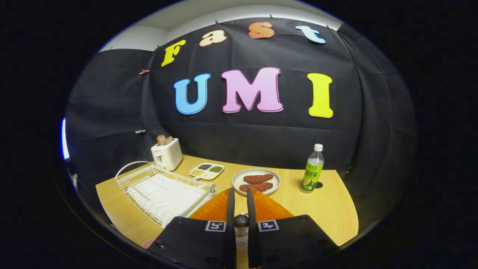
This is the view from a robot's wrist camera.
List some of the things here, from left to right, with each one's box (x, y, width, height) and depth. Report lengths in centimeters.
1. white dish rack: [115, 161, 102, 67]; 36.3 cm
2. white toaster: [151, 138, 32, 33]; 56.0 cm
3. bread slice: [157, 134, 8, 12]; 59.4 cm
4. colorful letter cutout: [174, 73, 36, 41]; 74.7 cm
5. white divided tray: [189, 163, 35, 17]; 54.3 cm
6. colorful letter cutout: [221, 67, 62, 46]; 58.5 cm
7. white plate: [232, 168, 48, 28]; 49.5 cm
8. brown meat piece: [239, 182, 34, 10]; 42.7 cm
9. brown meat piece: [243, 174, 30, 10]; 48.6 cm
10. green plastic bottle: [300, 144, 24, 50]; 34.5 cm
11. colorful letter cutout: [307, 73, 26, 45]; 55.7 cm

